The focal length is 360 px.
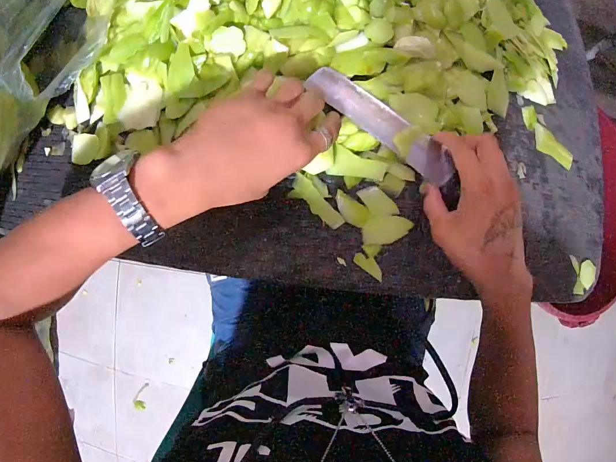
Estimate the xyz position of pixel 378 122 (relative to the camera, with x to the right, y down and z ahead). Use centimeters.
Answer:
(7.5, -11.0, 35.1)

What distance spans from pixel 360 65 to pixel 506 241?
0.773 ft

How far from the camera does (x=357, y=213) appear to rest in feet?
1.186

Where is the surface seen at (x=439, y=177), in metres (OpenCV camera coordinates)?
(0.141, -0.054, 0.357)

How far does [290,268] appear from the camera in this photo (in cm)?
37.6

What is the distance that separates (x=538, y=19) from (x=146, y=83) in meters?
0.527

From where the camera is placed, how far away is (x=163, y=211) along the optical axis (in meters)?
0.233

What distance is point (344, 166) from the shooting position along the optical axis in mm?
365

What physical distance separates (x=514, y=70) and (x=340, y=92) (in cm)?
22.5

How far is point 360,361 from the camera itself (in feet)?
1.321

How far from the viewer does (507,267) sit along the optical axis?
0.894 feet

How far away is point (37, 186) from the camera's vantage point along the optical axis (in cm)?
36.9

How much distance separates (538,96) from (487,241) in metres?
0.228

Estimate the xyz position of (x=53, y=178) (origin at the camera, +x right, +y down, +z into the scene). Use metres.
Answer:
(-0.325, -0.066, 0.370)

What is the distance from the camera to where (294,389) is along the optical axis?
1.039ft

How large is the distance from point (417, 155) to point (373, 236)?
9.5cm

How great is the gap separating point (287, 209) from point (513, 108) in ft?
0.990

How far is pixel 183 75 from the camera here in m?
0.344
